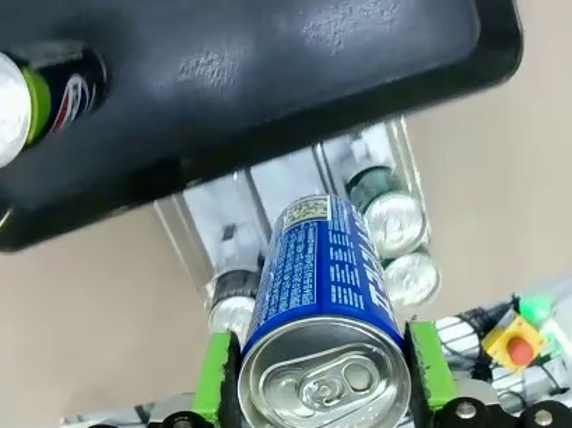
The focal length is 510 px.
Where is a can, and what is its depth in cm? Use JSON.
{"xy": [323, 378], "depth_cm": 13.1}
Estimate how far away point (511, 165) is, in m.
0.511
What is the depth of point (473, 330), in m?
0.763
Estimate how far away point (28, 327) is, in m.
0.571
